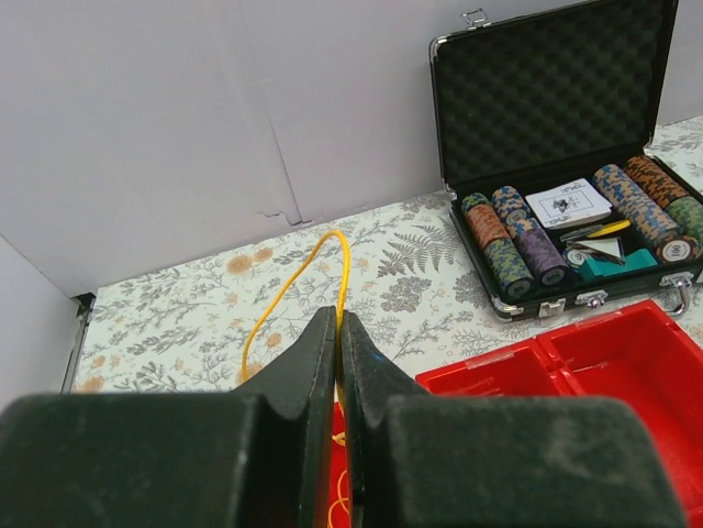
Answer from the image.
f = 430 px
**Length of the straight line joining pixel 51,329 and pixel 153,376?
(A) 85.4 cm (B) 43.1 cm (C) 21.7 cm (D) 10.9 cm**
(C) 21.7 cm

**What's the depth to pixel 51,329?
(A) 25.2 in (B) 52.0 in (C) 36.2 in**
(A) 25.2 in

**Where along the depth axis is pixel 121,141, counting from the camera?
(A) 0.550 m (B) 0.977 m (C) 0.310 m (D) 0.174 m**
(A) 0.550 m

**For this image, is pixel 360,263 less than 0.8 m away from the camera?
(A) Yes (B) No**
(A) Yes

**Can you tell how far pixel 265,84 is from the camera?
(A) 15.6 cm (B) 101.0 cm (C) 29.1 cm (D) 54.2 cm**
(D) 54.2 cm

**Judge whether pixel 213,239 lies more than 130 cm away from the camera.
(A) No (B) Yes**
(A) No

